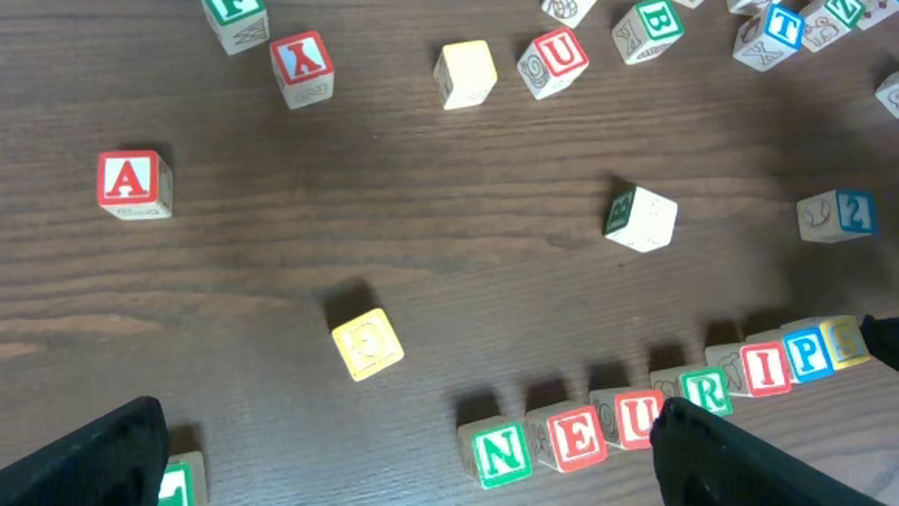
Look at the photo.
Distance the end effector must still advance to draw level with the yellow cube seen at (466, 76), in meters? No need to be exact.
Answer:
0.26m.
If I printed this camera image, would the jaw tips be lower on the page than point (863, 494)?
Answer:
No.
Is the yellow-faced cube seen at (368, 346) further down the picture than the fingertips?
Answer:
No.
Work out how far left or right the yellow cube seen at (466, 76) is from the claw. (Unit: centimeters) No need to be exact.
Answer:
Maybe 4cm right.
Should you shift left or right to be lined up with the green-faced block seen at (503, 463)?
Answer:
Right.
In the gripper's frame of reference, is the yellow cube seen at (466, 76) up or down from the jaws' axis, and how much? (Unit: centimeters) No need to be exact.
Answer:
Move 3cm up.
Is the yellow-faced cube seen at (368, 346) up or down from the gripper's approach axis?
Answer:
Move down.
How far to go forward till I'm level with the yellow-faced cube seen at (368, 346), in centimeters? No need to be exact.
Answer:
Looks like 15cm.
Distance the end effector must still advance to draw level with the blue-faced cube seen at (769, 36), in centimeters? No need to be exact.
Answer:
32cm forward.
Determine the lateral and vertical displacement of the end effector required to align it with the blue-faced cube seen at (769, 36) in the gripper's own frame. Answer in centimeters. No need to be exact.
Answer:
Move the gripper 26cm right and 5cm up.
